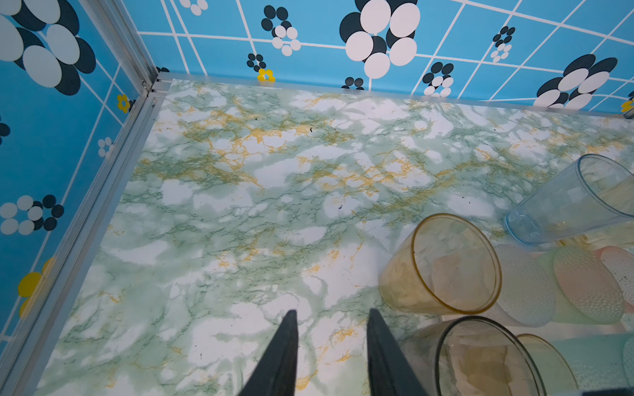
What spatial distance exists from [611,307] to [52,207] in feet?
2.27

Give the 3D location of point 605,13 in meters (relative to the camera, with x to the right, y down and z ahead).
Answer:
(0.547, -0.326, 0.395)

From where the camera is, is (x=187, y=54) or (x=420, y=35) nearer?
(x=420, y=35)

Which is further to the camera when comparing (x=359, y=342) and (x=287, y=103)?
(x=287, y=103)

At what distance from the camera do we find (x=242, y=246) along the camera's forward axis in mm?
341

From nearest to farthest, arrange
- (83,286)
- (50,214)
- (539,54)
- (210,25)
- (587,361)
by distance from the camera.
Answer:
(587,361) < (83,286) < (50,214) < (210,25) < (539,54)

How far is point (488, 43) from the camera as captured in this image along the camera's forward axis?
448 millimetres

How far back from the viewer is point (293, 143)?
1.399ft

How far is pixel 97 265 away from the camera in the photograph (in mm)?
318

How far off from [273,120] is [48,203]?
13.15 inches

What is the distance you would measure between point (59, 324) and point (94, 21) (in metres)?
0.41

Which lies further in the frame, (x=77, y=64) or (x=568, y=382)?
(x=77, y=64)

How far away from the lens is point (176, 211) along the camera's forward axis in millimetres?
355

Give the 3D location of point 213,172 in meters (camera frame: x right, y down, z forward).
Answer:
(-0.163, -0.040, 0.388)

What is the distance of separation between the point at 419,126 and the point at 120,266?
52.9 cm

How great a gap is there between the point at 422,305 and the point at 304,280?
0.16m

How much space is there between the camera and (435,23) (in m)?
0.42

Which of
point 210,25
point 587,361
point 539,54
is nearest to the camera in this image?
point 587,361

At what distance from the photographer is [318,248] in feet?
1.14

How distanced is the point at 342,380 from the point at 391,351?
0.26 metres

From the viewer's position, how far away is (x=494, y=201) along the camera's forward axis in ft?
1.32

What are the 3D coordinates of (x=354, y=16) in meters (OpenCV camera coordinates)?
(0.068, -0.310, 0.413)

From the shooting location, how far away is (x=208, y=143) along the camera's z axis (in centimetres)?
41.1
